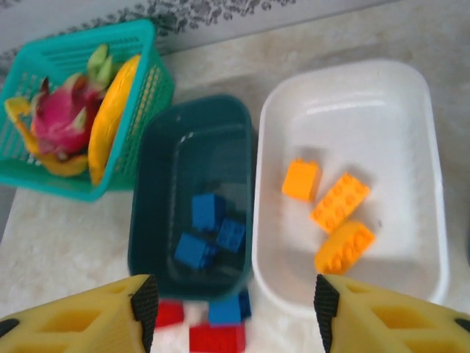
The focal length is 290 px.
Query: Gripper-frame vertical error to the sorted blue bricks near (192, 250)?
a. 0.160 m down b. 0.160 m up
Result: a
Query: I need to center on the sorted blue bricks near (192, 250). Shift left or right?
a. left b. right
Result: a
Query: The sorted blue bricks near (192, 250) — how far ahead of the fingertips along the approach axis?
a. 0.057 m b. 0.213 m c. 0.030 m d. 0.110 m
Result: b
